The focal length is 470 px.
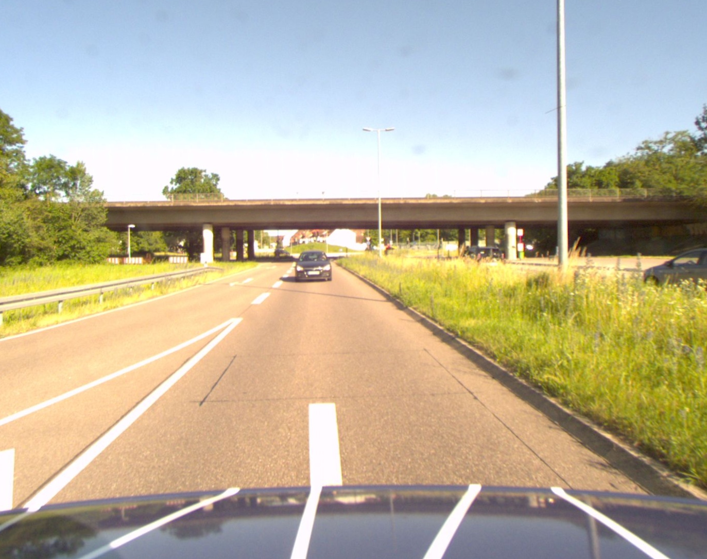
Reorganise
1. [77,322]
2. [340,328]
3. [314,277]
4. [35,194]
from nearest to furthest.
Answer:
1. [340,328]
2. [77,322]
3. [314,277]
4. [35,194]

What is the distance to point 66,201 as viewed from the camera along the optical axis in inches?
1695

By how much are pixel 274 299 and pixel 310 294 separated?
4.96 ft

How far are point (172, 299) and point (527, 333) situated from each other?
1327 centimetres

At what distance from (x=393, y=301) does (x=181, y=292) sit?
9787mm

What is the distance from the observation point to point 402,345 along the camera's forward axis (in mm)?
8034

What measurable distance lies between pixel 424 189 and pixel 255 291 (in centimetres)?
3450

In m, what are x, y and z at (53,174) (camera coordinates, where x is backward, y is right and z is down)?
(-40.63, -27.83, -9.65)

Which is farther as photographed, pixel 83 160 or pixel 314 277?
pixel 83 160

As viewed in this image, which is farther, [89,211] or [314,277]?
[89,211]

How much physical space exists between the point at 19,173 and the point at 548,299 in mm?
50741

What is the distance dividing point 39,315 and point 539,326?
12681 millimetres

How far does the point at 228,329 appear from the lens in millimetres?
9860

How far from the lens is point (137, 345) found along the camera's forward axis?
856 cm

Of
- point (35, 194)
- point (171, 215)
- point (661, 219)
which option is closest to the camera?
point (35, 194)

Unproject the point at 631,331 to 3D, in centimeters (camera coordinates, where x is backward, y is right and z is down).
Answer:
(-667, 368, 67)

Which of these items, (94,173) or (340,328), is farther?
(94,173)

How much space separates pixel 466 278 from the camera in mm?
13581

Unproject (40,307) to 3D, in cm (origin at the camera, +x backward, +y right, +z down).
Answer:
(-1098, -772, 69)

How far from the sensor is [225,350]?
789 cm

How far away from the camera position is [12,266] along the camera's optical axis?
35310 mm

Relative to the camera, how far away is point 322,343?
8350 mm

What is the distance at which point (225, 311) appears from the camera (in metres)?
12.8
